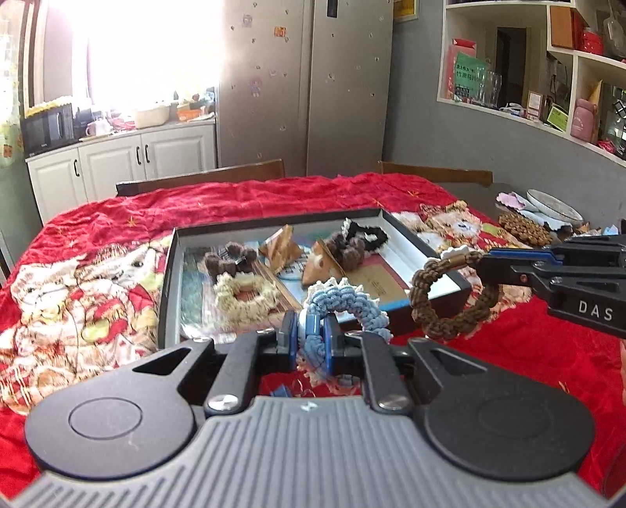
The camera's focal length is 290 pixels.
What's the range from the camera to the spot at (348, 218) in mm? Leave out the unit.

444

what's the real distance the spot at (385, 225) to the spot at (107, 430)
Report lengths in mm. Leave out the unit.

442

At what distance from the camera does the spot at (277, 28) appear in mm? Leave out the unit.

1080

